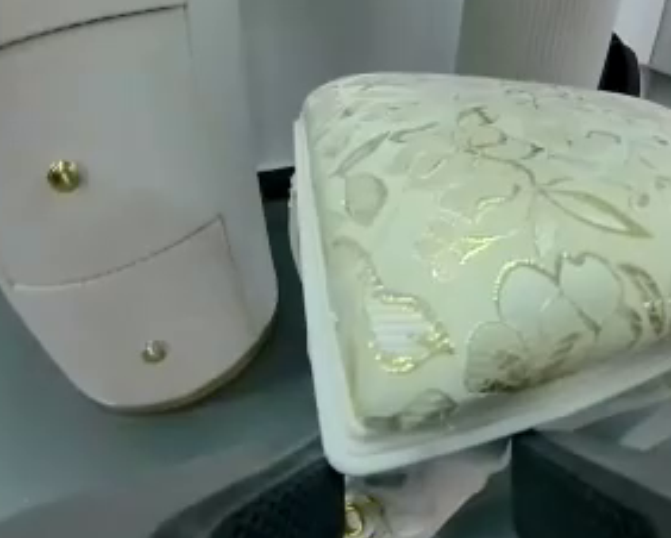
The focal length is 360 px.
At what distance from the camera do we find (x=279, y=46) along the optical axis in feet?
2.388

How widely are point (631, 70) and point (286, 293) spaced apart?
1.056m

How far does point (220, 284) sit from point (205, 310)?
39 millimetres

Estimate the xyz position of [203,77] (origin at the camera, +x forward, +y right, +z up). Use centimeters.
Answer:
(34.4, -14.1, 19.2)

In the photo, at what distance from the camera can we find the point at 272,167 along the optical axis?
2.956 feet

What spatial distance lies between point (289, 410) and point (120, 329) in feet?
0.844

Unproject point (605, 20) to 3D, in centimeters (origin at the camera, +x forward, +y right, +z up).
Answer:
(40.2, 41.6, 41.4)

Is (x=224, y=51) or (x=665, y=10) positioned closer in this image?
(x=224, y=51)

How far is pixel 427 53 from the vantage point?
2.648ft

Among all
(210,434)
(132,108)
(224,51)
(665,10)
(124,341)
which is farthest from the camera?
(665,10)

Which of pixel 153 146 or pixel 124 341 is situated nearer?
pixel 153 146

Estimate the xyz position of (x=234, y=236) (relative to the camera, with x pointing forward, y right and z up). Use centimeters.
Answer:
(47.8, -13.3, 4.1)

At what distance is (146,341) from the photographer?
0.439m

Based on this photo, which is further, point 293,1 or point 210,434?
point 293,1

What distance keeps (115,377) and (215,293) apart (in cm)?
17.7

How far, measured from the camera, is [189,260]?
42.7cm

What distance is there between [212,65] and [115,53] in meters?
0.112

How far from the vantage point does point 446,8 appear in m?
0.741

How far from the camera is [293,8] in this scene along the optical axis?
0.683m

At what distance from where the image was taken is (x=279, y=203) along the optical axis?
90.8 cm

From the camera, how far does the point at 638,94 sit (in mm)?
712

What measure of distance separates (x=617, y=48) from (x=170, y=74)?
1.054 meters

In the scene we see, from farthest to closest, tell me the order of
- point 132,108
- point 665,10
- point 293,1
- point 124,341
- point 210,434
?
point 665,10 > point 293,1 > point 210,434 > point 124,341 > point 132,108
